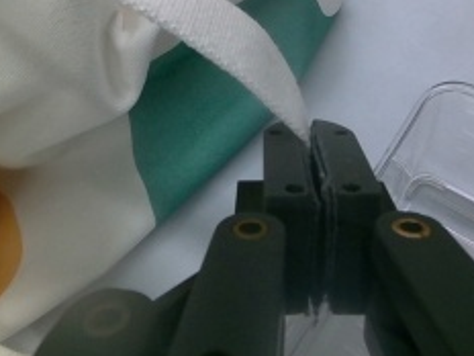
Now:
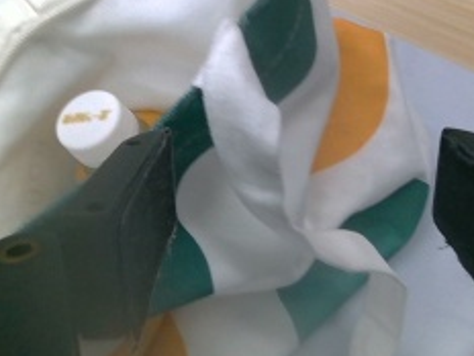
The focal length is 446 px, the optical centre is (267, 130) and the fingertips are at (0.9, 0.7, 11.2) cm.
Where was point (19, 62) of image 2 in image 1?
out of view
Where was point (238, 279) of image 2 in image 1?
[9, 85]
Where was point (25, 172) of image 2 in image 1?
out of view
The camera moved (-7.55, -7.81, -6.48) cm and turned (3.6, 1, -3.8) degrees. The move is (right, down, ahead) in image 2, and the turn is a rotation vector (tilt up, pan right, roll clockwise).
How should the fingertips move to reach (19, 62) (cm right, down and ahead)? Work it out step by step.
In image 1: out of view, so can't triangulate
Estimated depth ≈ 18.3 cm
Right of the camera = (x − centre x) × depth / focal length = (19 − 267) × 18.3 / 446 = -10.2 cm
Down from the camera = (y − centre y) × depth / focal length = (62 − 130) × 18.3 / 446 = -2.8 cm
Offset = (right, down, depth) − fingertips = (-10.2, -2.8, 18.3) − (0.9, 0.7, 11.2) = (-11.1, -3.5, 7.1) cm
Would closing now pinch that exact spot? no
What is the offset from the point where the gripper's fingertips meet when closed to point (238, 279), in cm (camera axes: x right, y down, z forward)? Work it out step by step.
In image 1: (9, 85)
Lens distortion: small
Corrected for the turn = (9, 85) rotated by (-3.6, -1, 3.8) degrees = (3, 96)
Shift in x = 3 − 238 = -235 px
Pixels from centre = 3 − 267 = -264 px
Depth = (focal length × move right − pixels from centre × move ahead) / shift = (446 × (-7.55) − (-264) × (-6.48)) / (-235) = (-3367.3 − 1710.72) / (-235) = -5078.02 / (-235) = 21.6 cm
Right of the camera = (x − centre x) × depth / focal length = (238 − 267) × 21.6 / 446 = -1.4 cm
Down from the camera = (y − centre y) × depth / focal length = (279 − 130) × 21.6 / 446 = 7.2 cm
Offset = (right, down, depth) − fingertips = (-1.4, 7.2, 21.6) − (0.9, 0.7, 11.2) = (-2.3, 6.5, 10.4) cm
Would closing now pinch that exact spot? no
